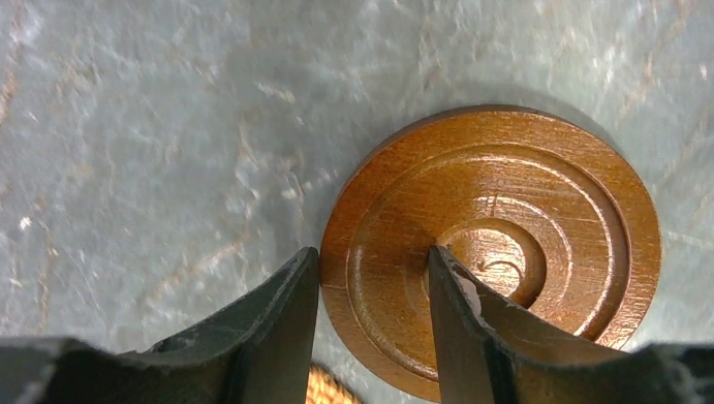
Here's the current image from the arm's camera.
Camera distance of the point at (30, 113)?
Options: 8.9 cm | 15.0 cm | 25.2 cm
15.0 cm
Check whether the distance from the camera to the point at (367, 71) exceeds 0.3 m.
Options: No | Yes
No
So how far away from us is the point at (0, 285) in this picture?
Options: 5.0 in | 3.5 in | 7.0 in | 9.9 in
7.0 in
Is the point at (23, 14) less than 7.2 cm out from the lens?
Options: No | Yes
No
